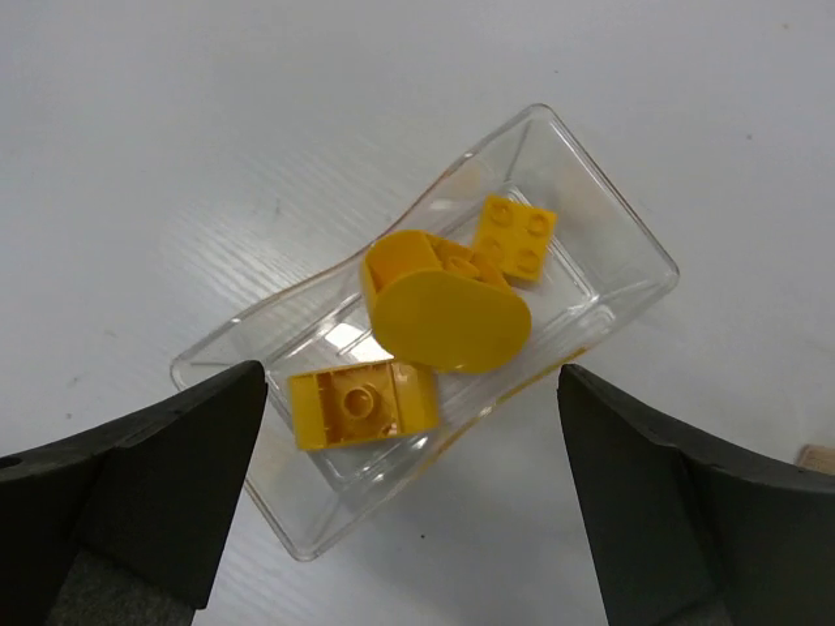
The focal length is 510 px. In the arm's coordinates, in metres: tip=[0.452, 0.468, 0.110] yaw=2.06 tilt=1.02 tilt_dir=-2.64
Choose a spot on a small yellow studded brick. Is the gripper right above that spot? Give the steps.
Small yellow studded brick: pixel (514, 234)
Where the gripper would land: (418, 378)
Error right in the picture ≈ 0.040 m
Error up in the picture ≈ 0.061 m
Picture right, in the arm's axes = (cos(yaw), sin(yaw)) = (cos(2.06), sin(2.06)) = (-0.470, 0.883)
Picture up, in the arm's axes = (-sin(yaw), cos(yaw)) = (-0.883, -0.470)
Move = error right × picture right + error up × picture up = 0.040 × (-0.470, 0.883) + 0.061 × (-0.883, -0.470) = (-0.073, 0.007) m
New position = tip + move = (0.452, 0.468) + (-0.073, 0.007) = (0.379, 0.475) m
Length of the move = √((-0.073)² + 0.007²) = 0.073 m
Lined up (within 0.02 m)? 0.073 ≥ 0.02, so no
